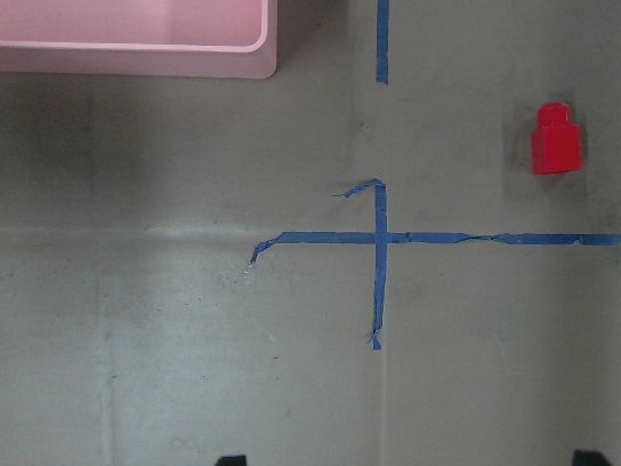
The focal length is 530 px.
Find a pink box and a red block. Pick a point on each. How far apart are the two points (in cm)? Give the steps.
Pink box: pixel (148, 23), depth ≈ 45.3 cm
Red block: pixel (556, 137), depth ≈ 44.1 cm
Offset across the image ≈ 35.8 cm
Depth offset = 45.3 - 44.1 = 1.2 cm
Total distance = √(offset across the image² + depth offset²) = √(35.8² + 1.2²) = 35.8 cm
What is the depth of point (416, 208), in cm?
47.5
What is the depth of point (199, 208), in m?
0.471
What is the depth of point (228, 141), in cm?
46.6
